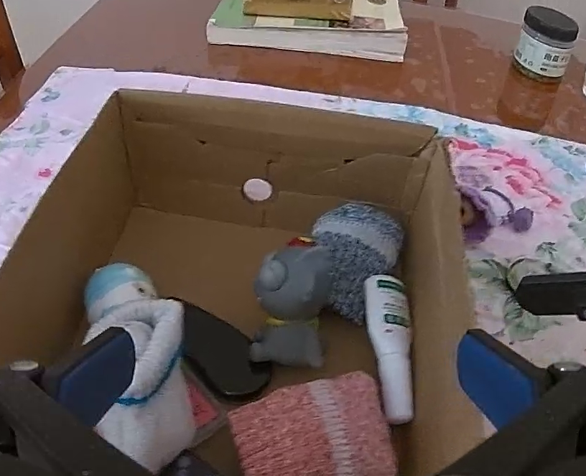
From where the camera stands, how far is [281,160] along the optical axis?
14.17 inches

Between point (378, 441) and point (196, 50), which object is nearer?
point (378, 441)

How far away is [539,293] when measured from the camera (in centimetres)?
19.1

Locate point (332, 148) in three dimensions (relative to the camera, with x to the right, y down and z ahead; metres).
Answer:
(0.026, -0.058, 0.345)

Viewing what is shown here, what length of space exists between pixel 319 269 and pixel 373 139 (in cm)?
10.0

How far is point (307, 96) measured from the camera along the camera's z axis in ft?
1.699

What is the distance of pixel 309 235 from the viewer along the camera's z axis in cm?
39.4

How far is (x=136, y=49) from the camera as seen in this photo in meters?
0.581

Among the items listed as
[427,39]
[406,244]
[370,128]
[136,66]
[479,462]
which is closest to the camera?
[479,462]

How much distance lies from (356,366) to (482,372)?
211mm

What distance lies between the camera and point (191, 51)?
0.580m

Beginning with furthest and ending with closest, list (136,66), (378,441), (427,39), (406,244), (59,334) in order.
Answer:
(427,39) > (136,66) > (406,244) > (59,334) > (378,441)

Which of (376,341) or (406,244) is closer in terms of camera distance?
(376,341)

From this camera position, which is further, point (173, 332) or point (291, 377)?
point (291, 377)

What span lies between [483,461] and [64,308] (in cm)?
28.2

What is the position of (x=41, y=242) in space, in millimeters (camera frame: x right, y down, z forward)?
(-133, 3, 261)

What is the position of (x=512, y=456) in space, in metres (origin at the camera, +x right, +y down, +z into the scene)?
(0.031, 0.031, 0.066)

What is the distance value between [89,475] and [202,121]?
0.981 ft

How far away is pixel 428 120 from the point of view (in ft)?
1.671

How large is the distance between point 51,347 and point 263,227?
0.180m

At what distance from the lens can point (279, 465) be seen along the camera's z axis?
250mm

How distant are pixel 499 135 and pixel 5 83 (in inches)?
23.74

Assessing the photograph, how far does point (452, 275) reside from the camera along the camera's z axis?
0.268 meters
